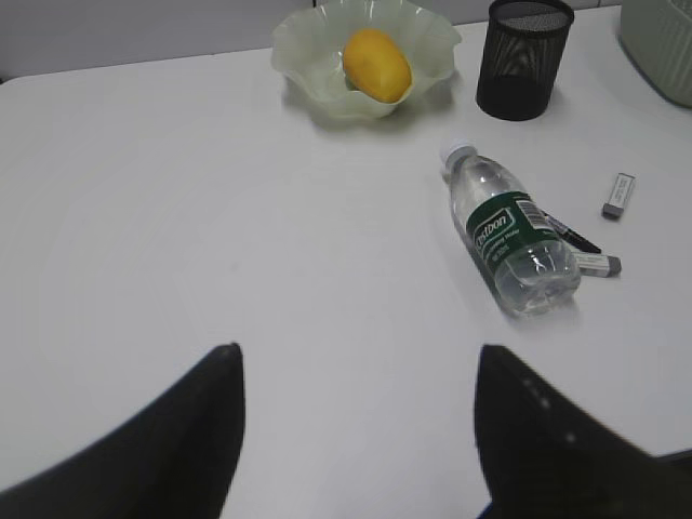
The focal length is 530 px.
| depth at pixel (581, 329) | 40.3 centimetres |
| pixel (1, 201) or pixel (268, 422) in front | Pixel (268, 422) |
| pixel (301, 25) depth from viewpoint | 61.7 centimetres |
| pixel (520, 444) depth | 9.2 centimetres |
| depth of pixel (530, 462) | 8.7 centimetres |
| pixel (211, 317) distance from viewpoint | 41.6 centimetres |
